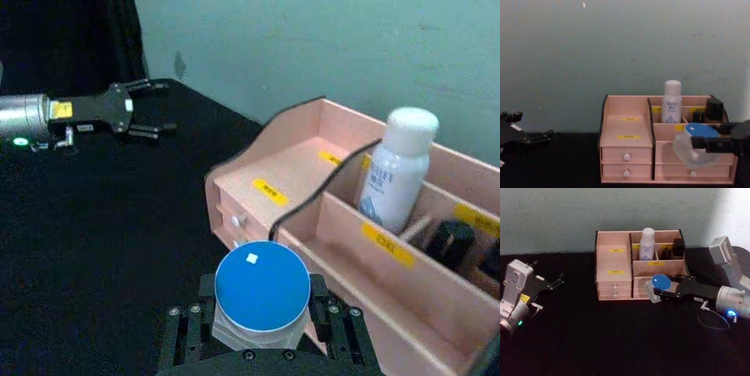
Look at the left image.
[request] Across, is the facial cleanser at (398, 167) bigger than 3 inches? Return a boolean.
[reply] false
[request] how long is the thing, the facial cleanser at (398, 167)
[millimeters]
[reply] 100
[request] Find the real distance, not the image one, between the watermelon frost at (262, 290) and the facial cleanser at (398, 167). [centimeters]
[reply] 15.8
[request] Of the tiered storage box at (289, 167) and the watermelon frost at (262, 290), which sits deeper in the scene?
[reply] tiered storage box
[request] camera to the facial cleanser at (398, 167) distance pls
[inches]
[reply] 9.4
